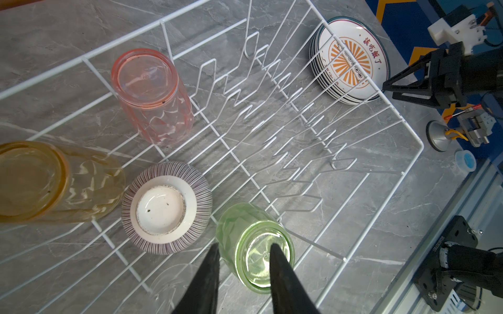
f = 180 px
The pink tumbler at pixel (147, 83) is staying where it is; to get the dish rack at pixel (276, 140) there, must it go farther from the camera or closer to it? closer
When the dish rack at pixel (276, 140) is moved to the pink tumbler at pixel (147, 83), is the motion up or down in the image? up
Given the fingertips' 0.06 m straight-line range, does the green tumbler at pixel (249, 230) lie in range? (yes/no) no
